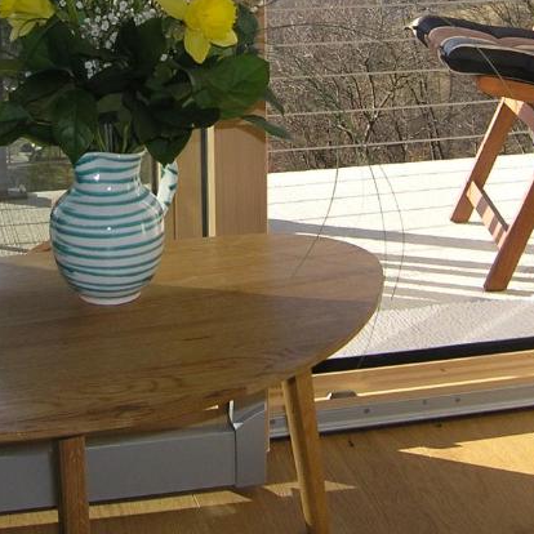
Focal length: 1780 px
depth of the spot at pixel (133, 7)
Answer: around 6.2 ft
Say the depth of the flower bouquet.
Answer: around 6.1 ft
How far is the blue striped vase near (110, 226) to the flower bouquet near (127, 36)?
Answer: around 0.7 ft
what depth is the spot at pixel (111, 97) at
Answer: around 6.2 ft
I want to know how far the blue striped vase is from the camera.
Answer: around 6.3 ft
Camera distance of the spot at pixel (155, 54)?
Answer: around 6.1 ft
